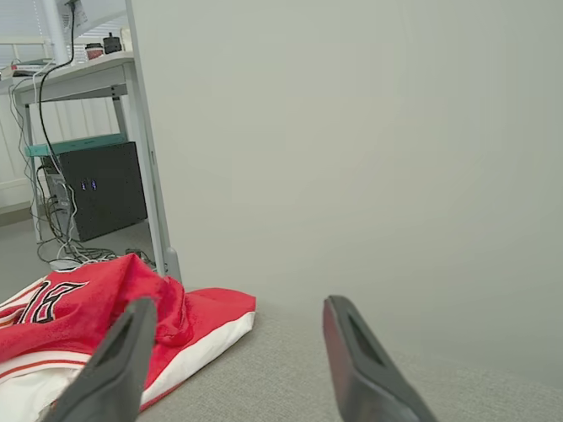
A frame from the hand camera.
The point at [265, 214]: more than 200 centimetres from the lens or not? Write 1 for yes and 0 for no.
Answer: 0
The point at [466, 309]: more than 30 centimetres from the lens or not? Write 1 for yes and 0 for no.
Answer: 1
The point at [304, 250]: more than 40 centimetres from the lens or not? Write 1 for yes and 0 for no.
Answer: 1
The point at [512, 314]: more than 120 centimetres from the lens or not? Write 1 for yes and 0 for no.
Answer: 0
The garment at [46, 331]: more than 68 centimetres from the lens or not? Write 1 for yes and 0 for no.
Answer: 0
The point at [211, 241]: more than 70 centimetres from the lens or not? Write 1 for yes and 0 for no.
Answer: 1
